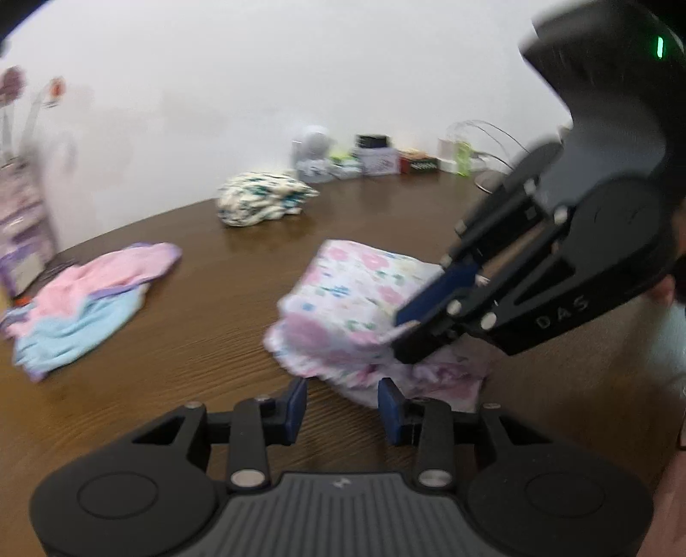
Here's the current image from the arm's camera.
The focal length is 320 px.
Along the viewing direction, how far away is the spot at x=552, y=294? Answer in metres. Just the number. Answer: 0.084
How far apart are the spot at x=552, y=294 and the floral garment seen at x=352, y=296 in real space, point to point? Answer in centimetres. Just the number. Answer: 12.2
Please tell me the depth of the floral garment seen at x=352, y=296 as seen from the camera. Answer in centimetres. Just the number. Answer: 19.1
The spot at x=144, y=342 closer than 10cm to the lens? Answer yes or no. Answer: no
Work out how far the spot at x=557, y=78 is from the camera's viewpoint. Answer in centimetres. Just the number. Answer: 9.5
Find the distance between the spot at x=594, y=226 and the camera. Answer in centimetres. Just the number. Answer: 7.8
